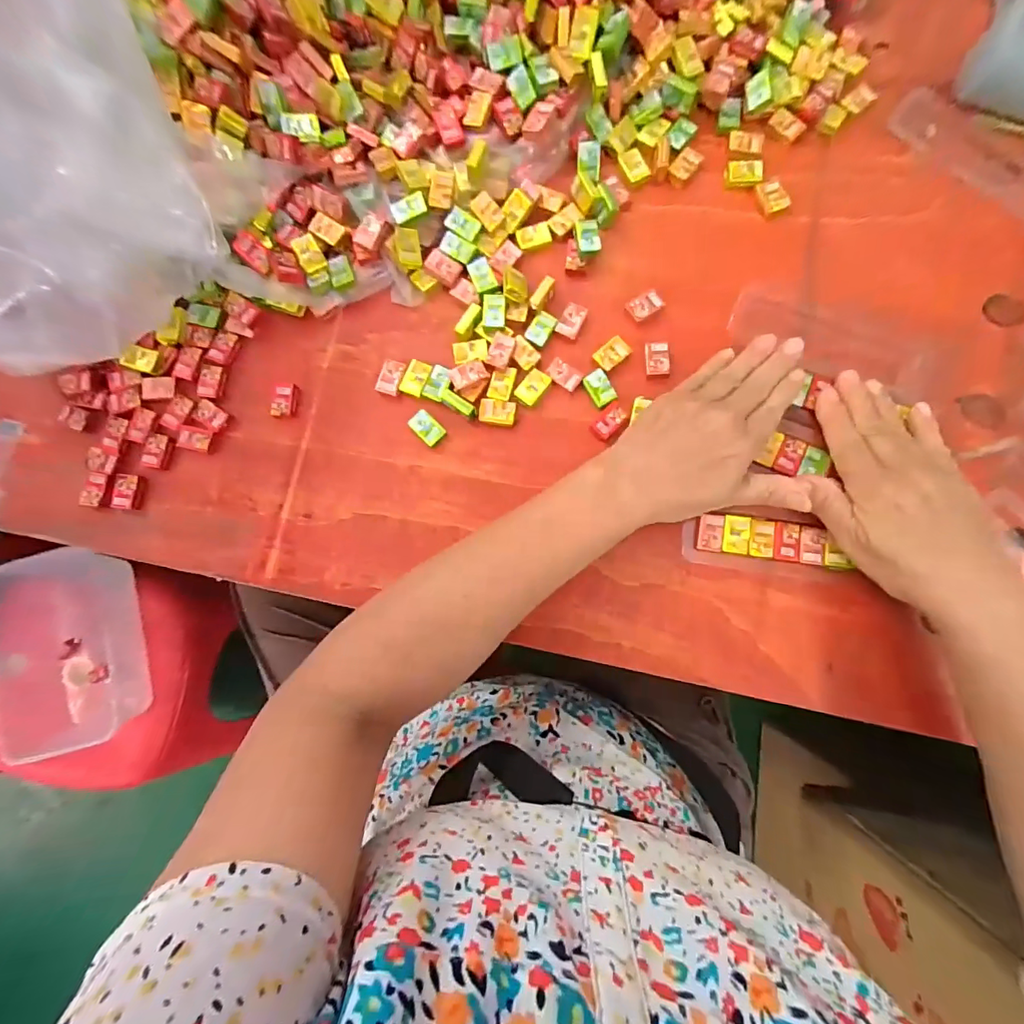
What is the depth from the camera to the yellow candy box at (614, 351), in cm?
34.6
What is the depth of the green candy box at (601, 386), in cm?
34.3
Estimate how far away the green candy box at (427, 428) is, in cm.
34.6
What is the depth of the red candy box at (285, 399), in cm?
35.1
